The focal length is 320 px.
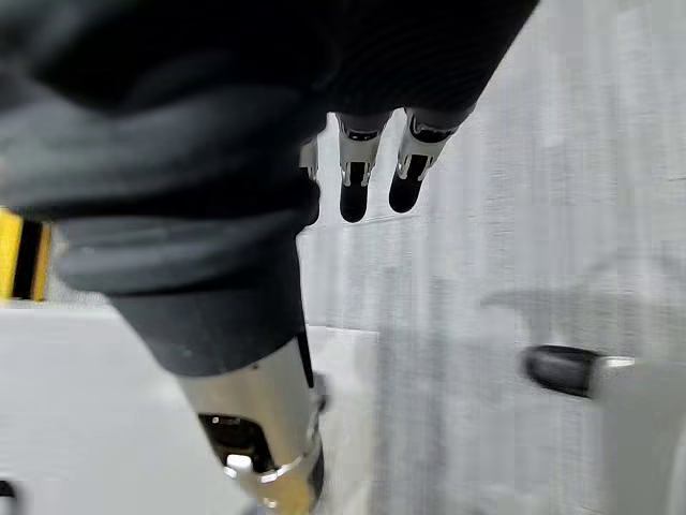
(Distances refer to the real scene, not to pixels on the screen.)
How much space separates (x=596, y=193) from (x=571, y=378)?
0.283 metres

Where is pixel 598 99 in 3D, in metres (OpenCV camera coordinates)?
(0.427, -0.273, 0.509)

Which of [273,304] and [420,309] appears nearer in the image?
[273,304]

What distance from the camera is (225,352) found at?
68 millimetres

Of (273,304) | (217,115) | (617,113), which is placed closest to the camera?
(217,115)

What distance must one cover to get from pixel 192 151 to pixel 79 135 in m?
0.014

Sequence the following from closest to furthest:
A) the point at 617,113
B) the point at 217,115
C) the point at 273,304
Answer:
the point at 217,115, the point at 273,304, the point at 617,113

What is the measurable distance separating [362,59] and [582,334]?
56.5 cm

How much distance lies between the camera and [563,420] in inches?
18.28

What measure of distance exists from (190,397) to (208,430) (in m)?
0.012

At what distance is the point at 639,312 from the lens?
0.441 meters

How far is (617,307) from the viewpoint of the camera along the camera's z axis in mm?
455

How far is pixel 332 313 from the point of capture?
0.720 meters

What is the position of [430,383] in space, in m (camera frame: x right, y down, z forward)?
(0.173, 0.204, 0.572)

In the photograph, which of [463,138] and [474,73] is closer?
[474,73]

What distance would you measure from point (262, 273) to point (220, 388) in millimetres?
31

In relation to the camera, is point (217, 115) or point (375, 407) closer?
point (217, 115)

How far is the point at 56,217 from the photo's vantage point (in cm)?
4.9

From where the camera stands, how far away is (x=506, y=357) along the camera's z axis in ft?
1.702

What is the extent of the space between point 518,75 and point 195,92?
0.725 meters

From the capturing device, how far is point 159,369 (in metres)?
0.300

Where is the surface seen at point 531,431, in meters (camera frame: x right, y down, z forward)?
(0.300, 0.247, 0.484)

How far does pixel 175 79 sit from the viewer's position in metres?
0.041
